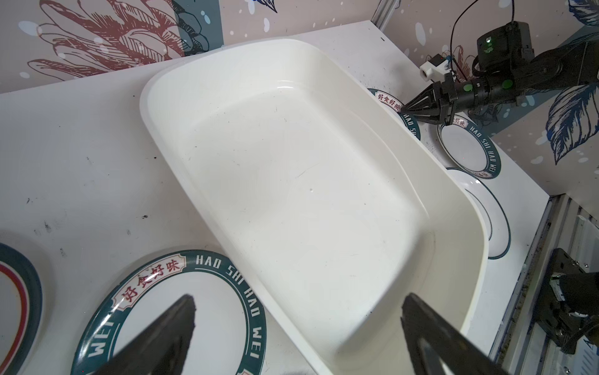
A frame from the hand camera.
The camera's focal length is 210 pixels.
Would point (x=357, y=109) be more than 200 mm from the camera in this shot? Yes
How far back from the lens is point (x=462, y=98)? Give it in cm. 43.1 cm
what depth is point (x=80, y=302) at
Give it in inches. 9.0 in
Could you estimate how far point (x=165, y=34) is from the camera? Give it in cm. 38.7 cm
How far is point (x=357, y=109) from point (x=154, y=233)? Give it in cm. 37.4 cm
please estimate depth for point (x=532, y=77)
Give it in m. 0.357 m
